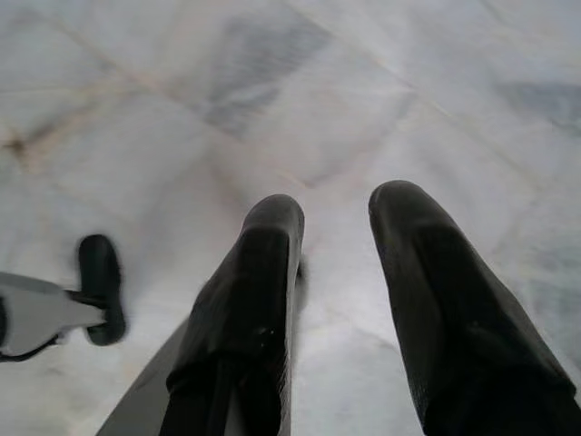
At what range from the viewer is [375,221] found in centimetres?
10.3

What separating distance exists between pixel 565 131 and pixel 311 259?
1.655ft

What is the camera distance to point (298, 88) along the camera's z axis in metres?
0.637

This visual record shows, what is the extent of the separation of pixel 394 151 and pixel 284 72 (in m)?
0.235

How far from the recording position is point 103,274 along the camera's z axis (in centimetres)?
62.0

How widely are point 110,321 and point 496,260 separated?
2.234 ft

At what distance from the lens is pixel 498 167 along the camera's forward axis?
0.644 metres

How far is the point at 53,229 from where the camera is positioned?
2.118 ft

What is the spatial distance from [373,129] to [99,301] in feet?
1.775

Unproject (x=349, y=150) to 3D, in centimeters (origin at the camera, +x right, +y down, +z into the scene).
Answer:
(10.2, -11.0, 64.0)

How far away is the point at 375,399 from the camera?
659 millimetres

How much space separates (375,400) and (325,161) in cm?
43.8

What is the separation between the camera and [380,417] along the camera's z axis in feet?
2.166

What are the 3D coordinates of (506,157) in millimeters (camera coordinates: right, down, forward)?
(381, -98, 645)

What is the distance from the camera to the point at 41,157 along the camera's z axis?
0.646 meters

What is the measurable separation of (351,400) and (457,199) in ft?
1.331

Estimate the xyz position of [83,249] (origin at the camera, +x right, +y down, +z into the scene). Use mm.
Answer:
(-356, 62, 630)

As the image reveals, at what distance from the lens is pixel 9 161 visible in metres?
0.645
